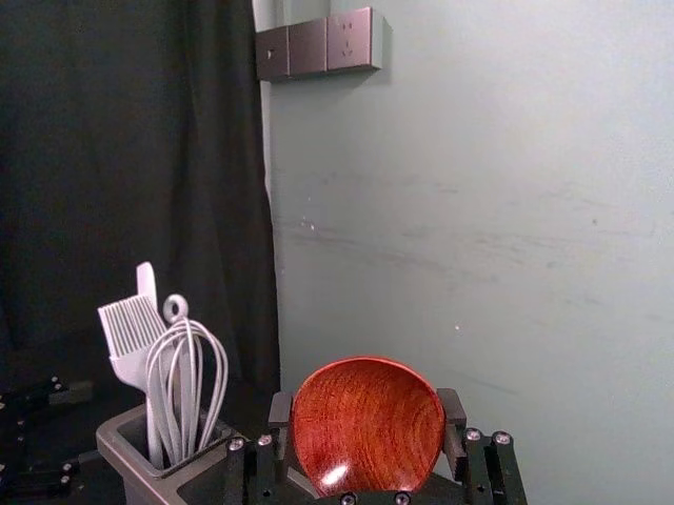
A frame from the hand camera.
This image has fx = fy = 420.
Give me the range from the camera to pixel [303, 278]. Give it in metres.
0.908 metres.
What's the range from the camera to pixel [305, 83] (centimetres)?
80.0 centimetres.
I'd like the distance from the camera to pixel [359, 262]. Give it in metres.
0.814 metres.
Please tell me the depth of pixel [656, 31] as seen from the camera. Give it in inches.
19.4 inches.
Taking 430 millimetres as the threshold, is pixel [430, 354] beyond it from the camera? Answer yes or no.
Yes.
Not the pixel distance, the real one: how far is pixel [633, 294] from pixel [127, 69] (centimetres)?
86.2 centimetres.
